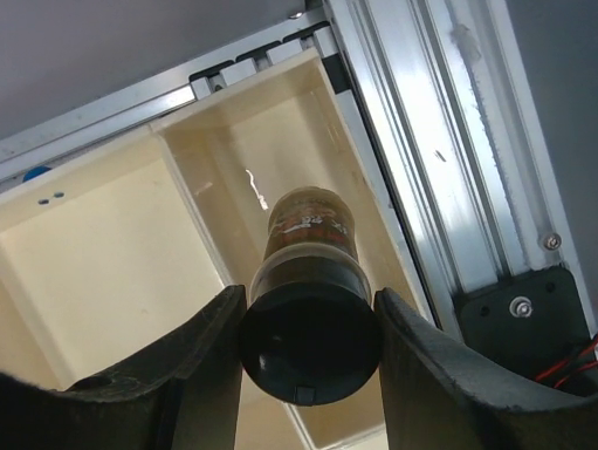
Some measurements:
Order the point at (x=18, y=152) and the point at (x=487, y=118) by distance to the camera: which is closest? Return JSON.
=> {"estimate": "point at (x=487, y=118)"}
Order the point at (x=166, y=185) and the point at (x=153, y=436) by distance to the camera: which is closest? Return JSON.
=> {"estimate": "point at (x=153, y=436)"}
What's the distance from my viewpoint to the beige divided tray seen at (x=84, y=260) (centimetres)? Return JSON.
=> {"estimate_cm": 28}
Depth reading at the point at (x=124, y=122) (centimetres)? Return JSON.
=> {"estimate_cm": 29}
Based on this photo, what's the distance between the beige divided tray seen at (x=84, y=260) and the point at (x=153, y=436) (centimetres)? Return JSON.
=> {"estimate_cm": 24}
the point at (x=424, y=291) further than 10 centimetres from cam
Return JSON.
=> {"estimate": true}
